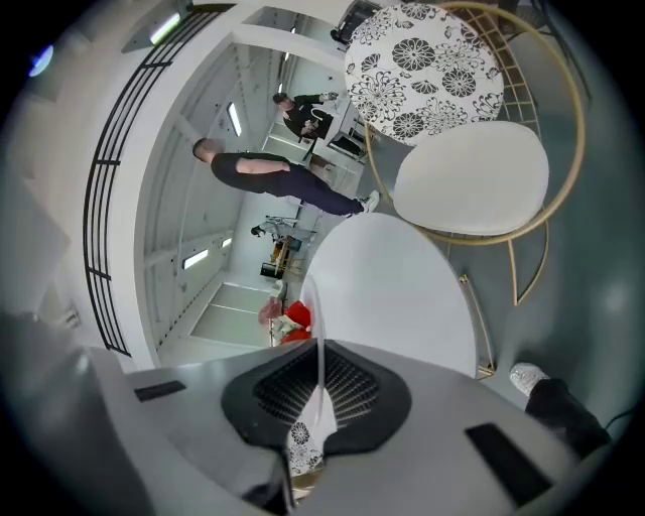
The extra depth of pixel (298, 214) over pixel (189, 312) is 9.9 ft.
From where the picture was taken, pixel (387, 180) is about 4.0 ft away.
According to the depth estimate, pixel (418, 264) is 0.5 ft from the camera.
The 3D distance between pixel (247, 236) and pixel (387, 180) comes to 18.3 ft.
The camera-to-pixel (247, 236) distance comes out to 18.2 ft.
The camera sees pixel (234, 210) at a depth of 16.2 ft.
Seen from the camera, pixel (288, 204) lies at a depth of 19.2 ft.
